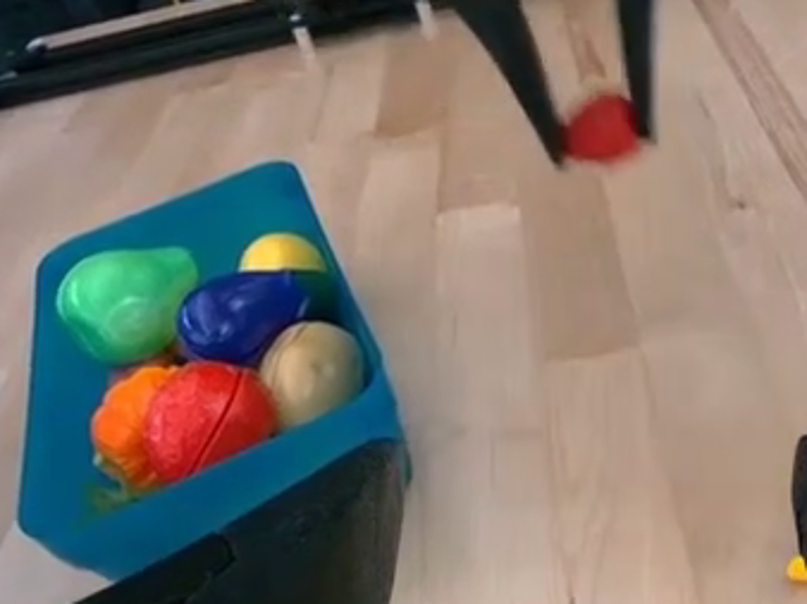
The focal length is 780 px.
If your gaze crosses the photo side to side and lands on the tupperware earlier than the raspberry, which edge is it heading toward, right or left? Right.
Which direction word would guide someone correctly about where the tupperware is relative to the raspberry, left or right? Left.
